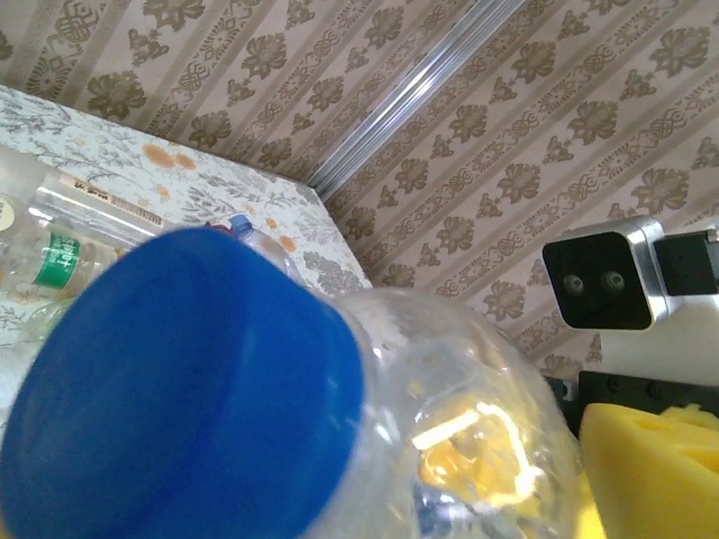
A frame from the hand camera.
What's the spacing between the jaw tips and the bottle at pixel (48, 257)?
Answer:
307 millimeters.
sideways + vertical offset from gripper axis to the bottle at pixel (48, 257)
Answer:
222 millimeters to the left / 52 millimeters down.
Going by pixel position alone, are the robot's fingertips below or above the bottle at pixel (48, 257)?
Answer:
Below.
